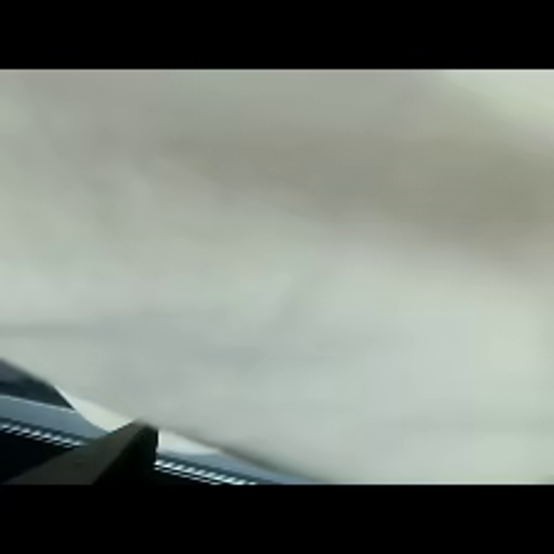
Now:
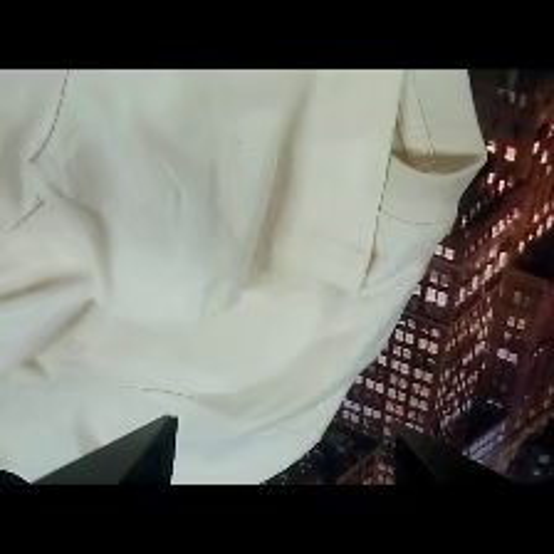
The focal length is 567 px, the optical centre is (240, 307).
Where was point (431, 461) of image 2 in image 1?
on the gripper
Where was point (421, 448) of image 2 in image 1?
on the gripper
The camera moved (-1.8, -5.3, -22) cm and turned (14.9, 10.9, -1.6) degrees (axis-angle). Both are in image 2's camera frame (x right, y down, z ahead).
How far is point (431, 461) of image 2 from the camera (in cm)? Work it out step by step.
Match in image 1: it moves with the camera, so can't triangulate
Depth by eye ≈ 12.2 cm
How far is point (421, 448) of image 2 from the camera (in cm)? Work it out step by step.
Match in image 1: it moves with the camera, so can't triangulate
Depth by eye ≈ 13.0 cm
